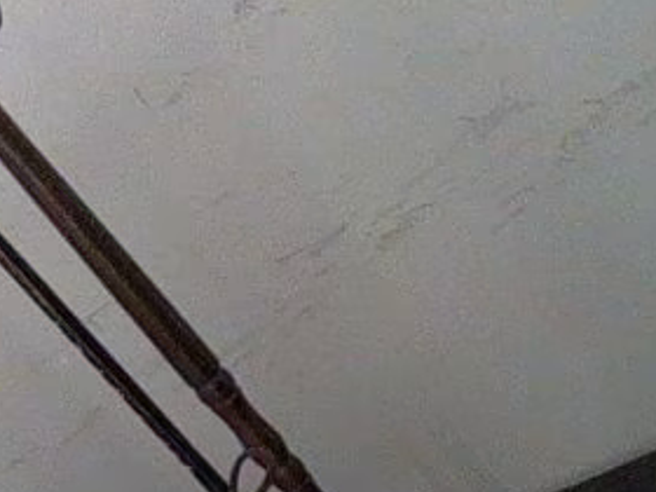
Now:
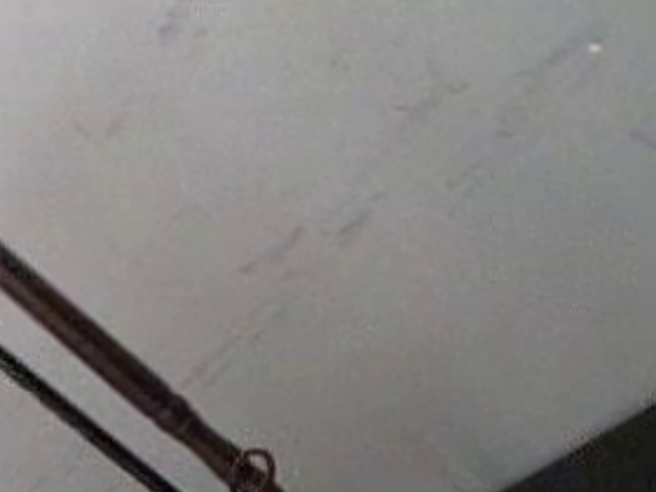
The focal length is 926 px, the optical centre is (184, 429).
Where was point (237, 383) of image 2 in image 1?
[254, 372]
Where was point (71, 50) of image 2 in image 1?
[143, 12]
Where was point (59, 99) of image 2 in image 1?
[123, 60]
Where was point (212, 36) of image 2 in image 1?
[288, 18]
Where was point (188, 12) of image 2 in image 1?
out of view
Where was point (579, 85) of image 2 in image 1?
[645, 120]
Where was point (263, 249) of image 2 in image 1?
[303, 241]
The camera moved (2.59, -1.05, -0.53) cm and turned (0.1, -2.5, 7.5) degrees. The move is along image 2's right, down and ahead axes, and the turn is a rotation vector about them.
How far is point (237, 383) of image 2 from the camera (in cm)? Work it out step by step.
In image 1: (254, 372)
Lens distortion: small
With the camera's turn undone = (254, 372) rotated by (-0.1, 2.5, -7.5) degrees = (287, 362)
Shift in x = 287 - 237 = 50 px
Pixels from centre = 287 - 184 = 103 px
Depth = (focal length * move right - pixels from centre * move ahead) / shift = (926 * 2.59 - 103 * (-0.53)) / 50 = (2398.34 - (-54.59)) / 50 = 2452.93 / 50 = 49.1 cm
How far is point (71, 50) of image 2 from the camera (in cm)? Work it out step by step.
In image 1: (143, 12)
Lens distortion: small
With the camera's turn undone = (143, 12) rotated by (-0.1, 2.5, -7.5) degrees = (130, 21)
Shift in x = 130 - 71 = 59 px
Pixels from centre = 130 - 184 = -54 px
Depth = (focal length * move right - pixels from centre * move ahead) / shift = (926 * 2.59 - (-54) * (-0.53)) / 59 = (2398.34 - 28.62) / 59 = 2369.72 / 59 = 40.2 cm
